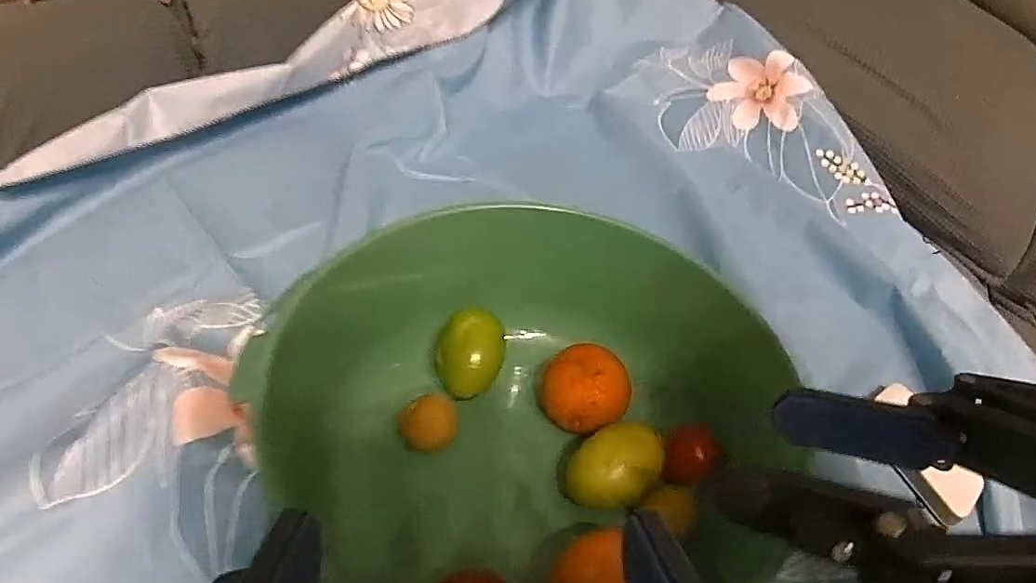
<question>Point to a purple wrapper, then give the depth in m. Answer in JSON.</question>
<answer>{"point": null, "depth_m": null}</answer>
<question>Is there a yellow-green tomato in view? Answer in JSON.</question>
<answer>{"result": true}</answer>
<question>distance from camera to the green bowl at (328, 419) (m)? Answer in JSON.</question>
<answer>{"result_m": 0.238}</answer>
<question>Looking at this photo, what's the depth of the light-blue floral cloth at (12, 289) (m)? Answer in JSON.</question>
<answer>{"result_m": 0.316}</answer>
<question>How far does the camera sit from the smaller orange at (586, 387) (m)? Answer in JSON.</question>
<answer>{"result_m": 0.250}</answer>
